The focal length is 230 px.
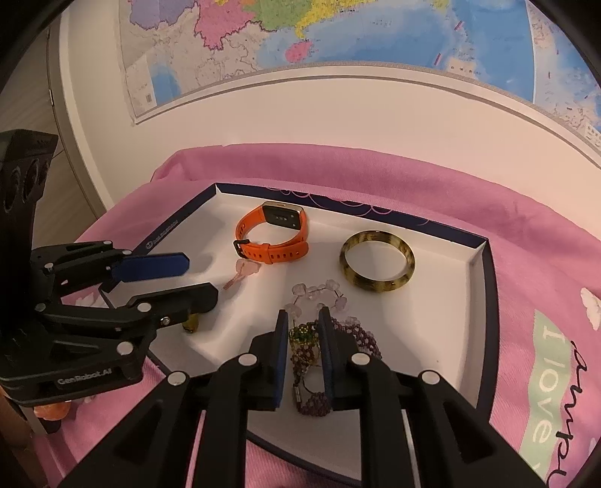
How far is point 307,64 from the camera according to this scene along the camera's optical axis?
20.3cm

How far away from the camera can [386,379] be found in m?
0.07

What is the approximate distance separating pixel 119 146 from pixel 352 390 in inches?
35.72

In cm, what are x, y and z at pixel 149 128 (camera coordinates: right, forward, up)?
(-37.7, 40.9, 32.5)

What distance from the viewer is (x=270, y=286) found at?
17.6 centimetres

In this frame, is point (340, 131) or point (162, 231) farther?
point (340, 131)

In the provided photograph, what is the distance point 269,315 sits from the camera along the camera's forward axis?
0.16 metres

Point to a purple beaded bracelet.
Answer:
(357, 333)

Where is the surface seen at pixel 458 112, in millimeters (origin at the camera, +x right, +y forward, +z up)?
(167, 165, 157)

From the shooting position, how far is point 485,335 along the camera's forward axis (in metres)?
0.11

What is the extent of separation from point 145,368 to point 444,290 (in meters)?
0.24

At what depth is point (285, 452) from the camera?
78 millimetres

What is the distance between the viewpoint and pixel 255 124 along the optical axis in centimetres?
29.8

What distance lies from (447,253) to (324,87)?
0.23m

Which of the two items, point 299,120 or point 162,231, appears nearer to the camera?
point 162,231

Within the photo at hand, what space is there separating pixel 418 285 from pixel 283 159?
0.777ft

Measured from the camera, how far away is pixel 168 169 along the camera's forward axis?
16.40 inches

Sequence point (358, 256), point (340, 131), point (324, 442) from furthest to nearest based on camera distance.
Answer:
point (340, 131)
point (358, 256)
point (324, 442)
